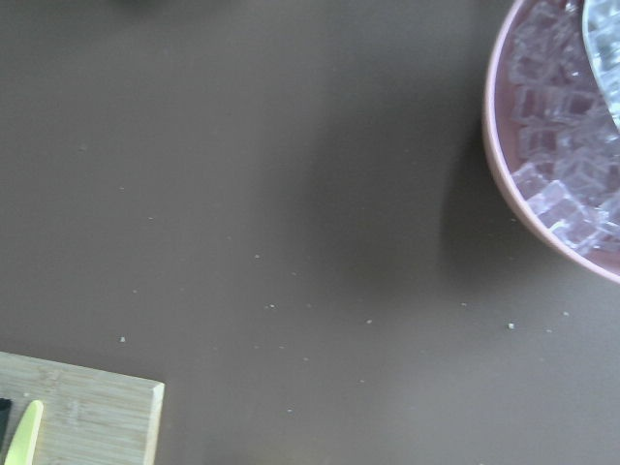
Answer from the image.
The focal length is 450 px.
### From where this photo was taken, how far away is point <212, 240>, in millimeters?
about 349 mm

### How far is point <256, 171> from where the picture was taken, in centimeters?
about 34.7 cm

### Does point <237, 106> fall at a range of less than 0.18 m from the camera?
no

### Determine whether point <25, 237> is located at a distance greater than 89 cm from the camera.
no

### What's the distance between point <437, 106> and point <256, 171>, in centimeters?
about 14.4 cm

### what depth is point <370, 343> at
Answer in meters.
about 0.328 m

